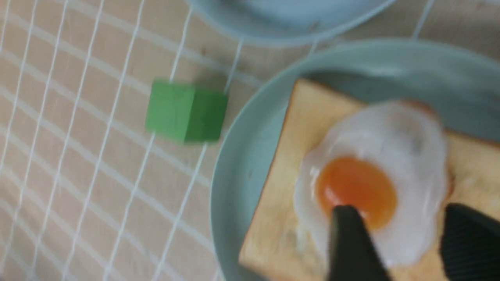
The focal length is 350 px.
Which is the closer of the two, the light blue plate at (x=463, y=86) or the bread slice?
the light blue plate
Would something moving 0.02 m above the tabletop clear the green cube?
no
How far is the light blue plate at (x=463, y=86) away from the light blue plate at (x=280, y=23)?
around 0.103 m
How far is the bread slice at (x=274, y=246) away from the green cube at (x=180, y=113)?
around 0.095 m
